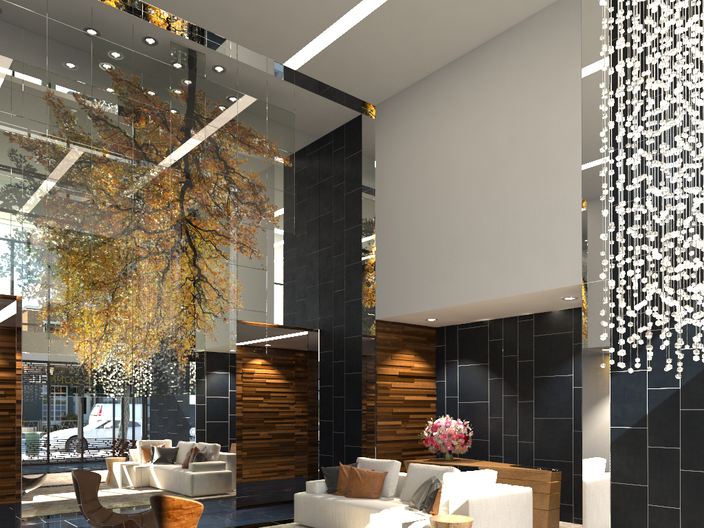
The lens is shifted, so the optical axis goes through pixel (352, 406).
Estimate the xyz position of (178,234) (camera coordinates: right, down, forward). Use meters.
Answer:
(-2.10, -2.08, 7.18)

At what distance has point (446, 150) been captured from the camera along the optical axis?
765cm

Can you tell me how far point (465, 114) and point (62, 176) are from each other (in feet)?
15.7

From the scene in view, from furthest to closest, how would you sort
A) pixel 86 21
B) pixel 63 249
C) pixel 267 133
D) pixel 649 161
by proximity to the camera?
1. pixel 267 133
2. pixel 86 21
3. pixel 63 249
4. pixel 649 161

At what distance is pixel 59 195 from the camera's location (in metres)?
6.32

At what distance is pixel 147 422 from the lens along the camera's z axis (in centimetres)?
786

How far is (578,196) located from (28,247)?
5.77 metres

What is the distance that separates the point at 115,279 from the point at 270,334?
3.89 metres

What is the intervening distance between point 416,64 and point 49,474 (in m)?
6.89

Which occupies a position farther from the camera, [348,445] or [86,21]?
[348,445]

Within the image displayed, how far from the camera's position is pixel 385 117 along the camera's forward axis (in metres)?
8.53

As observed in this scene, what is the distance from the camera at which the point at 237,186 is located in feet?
25.3

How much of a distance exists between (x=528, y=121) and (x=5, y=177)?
18.5 feet

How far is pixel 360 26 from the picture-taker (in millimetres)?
6893

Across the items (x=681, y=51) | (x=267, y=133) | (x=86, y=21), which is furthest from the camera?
(x=267, y=133)

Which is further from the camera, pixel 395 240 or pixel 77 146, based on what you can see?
pixel 395 240

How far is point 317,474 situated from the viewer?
383 inches

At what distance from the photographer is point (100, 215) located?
6.60 metres

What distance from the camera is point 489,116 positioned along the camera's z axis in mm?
7139

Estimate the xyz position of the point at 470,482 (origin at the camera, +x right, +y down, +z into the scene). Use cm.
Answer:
(115, 74, 577)

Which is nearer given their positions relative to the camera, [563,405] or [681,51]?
[681,51]

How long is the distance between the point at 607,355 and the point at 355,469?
121 inches

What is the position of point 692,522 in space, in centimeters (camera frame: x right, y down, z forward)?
(310, 106, 540)
